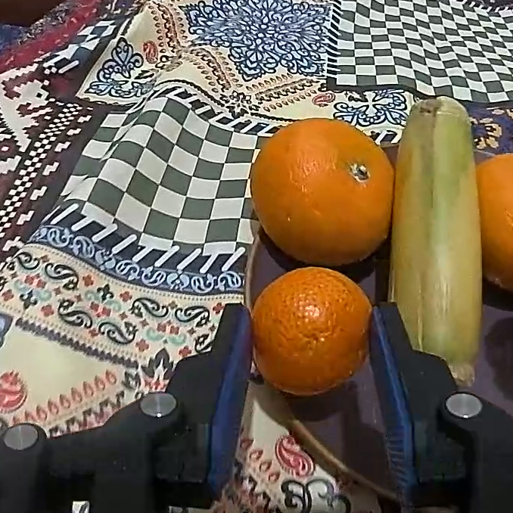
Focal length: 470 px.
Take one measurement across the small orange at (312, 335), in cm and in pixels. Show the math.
Physical size ≈ 3.6 cm
Edges: (312, 267), (312, 396)
Size in pixels = 396 - 267 = 129 px
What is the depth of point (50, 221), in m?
0.176
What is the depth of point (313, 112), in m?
0.299
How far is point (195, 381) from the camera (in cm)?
8.6
